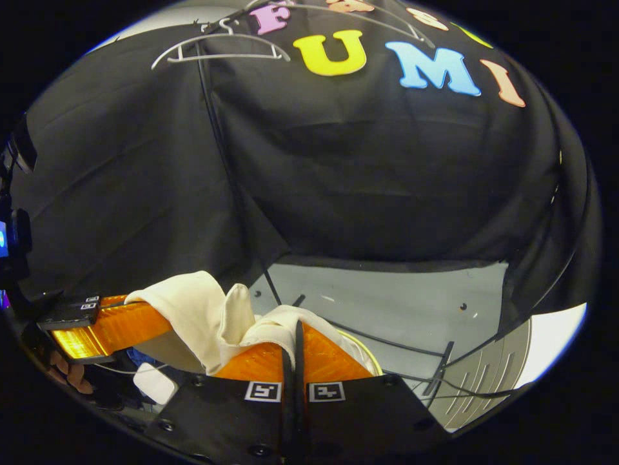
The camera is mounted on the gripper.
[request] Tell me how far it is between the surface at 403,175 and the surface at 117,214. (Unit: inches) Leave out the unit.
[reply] 52.9
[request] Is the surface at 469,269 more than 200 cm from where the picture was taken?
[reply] No.
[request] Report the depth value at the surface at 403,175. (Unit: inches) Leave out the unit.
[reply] 32.3
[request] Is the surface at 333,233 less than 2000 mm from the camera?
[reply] Yes.
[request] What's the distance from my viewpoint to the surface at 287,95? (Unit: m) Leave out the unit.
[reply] 0.705
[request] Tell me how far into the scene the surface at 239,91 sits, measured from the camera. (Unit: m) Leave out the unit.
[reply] 0.684
